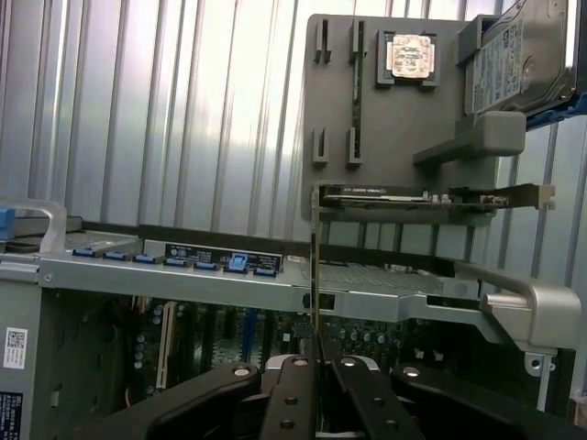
ok so pixel column 260, row 408 and pixel column 78, row 332, which one is further away from the camera in this shot
Tell me briefly. Pixel column 78, row 332, by depth.
ok so pixel column 526, row 227 and pixel column 380, row 296, which one is further away from the camera in this shot
Tell me briefly. Pixel column 526, row 227, by depth.
Can you tell how far pixel column 228, row 106 is from the camera? Tell me briefly. Close to 385 mm.
